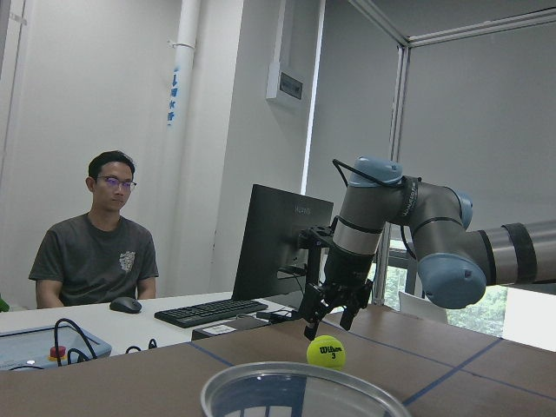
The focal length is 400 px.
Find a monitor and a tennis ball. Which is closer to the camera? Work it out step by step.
Monitor: pixel (279, 213), depth ≈ 116.1 cm
Tennis ball: pixel (325, 351), depth ≈ 70.0 cm
Depths: 70.0 < 116.1
Closer to the camera: tennis ball
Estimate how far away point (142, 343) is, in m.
1.03
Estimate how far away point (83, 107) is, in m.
2.35
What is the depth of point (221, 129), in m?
2.42
